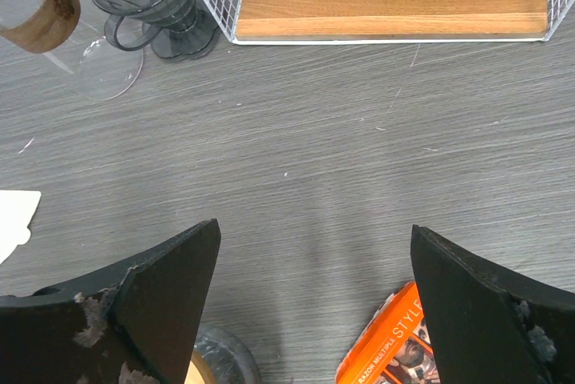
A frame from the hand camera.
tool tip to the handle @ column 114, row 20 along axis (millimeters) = 232
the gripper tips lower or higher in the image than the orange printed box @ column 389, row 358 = higher
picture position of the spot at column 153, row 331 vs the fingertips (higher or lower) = lower
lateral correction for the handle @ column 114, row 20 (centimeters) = left by 18.2
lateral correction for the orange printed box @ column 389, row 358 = right
